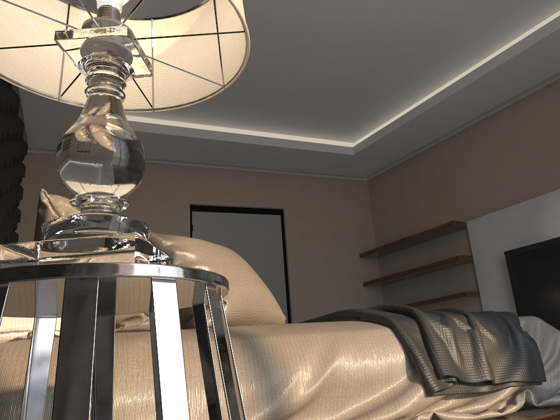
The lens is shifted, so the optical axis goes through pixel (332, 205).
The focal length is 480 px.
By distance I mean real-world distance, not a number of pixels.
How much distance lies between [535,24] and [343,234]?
2.87m

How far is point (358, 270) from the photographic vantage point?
17.6 feet

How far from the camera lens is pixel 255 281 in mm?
1772

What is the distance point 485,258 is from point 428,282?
754 millimetres

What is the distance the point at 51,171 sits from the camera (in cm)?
431

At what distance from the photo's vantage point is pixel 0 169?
296cm

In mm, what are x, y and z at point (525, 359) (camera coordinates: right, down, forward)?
(636, 509, 1591)

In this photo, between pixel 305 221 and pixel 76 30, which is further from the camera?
pixel 305 221

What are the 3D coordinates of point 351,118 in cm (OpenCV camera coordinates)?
(19, -84, 467)

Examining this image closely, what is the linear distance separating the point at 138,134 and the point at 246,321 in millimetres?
3021

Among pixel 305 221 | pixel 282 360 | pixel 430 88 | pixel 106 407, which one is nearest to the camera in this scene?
pixel 106 407

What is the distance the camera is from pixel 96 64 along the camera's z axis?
75 cm

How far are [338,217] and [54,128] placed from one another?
2909 millimetres

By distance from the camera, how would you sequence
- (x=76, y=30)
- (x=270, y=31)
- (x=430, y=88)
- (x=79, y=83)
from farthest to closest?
(x=430, y=88), (x=270, y=31), (x=79, y=83), (x=76, y=30)

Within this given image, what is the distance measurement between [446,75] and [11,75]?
12.1ft

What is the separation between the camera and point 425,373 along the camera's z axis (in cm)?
138

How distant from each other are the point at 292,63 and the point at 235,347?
2860mm

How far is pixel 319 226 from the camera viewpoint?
5.33 meters

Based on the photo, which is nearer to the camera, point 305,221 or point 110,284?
point 110,284

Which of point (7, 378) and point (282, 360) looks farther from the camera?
point (282, 360)

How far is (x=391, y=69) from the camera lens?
3.94 metres

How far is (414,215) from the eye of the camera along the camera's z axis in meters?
5.14

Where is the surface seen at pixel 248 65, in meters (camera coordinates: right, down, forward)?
(-0.65, -1.07, 3.69)
